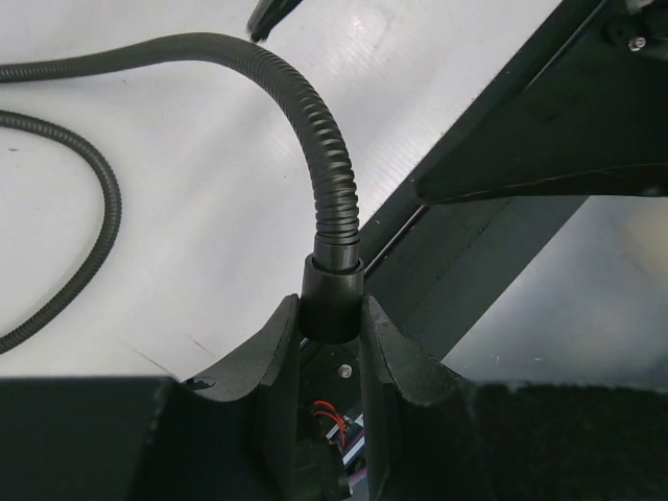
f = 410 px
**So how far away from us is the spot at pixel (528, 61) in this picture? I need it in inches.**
15.9

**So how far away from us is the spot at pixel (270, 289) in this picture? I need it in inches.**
15.8

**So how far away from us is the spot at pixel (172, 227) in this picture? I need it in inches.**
14.7

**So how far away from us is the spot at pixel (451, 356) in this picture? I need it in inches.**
17.8

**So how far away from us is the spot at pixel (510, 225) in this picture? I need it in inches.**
16.9

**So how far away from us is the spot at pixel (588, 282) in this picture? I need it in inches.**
18.3

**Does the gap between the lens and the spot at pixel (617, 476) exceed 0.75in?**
yes

